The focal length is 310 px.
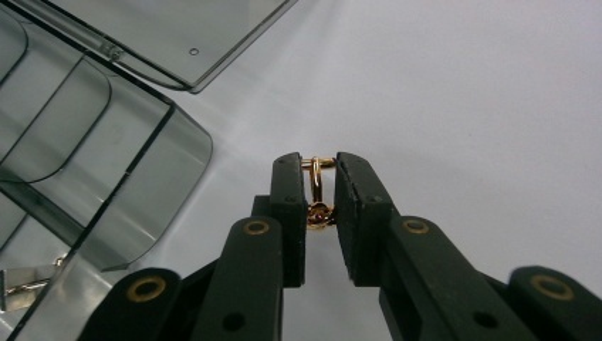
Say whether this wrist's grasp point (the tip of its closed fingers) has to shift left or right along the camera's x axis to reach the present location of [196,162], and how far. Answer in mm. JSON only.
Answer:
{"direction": "left", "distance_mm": 53}

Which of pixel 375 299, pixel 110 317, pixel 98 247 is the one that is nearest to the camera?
pixel 110 317

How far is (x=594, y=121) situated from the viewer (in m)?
0.123

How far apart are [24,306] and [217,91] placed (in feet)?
0.406

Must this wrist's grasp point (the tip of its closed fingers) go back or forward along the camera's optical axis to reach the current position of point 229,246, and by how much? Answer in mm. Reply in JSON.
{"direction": "back", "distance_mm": 50}

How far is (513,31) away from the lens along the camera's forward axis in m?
0.135

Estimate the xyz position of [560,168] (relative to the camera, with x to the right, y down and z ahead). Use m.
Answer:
(0.102, -0.001, 0.121)

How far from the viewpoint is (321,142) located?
0.134 meters

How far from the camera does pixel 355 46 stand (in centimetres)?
14.1

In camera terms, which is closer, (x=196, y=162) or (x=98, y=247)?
(x=98, y=247)

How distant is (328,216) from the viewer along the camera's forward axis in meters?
0.092

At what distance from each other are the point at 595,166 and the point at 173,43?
0.189m

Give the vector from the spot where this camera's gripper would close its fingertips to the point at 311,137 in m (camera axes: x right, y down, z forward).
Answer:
(-0.004, -0.021, 0.022)

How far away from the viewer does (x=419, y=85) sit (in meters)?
0.134

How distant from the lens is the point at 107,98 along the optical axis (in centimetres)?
14.7

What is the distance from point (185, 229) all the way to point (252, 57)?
0.275 ft

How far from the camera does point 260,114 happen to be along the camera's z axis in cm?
13.9

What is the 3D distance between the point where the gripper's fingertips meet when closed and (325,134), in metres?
0.031

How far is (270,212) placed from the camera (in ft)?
0.245

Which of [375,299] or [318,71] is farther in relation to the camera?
[318,71]

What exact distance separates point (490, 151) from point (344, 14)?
3.51 inches

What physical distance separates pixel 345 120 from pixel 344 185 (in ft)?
0.186

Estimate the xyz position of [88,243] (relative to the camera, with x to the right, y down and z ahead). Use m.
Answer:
(-0.063, 0.022, 0.091)

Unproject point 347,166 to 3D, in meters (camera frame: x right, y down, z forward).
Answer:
(0.013, -0.001, 0.087)

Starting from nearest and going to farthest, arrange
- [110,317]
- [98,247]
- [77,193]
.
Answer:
[110,317] → [98,247] → [77,193]

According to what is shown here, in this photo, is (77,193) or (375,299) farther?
(77,193)

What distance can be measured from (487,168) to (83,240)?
0.144 m
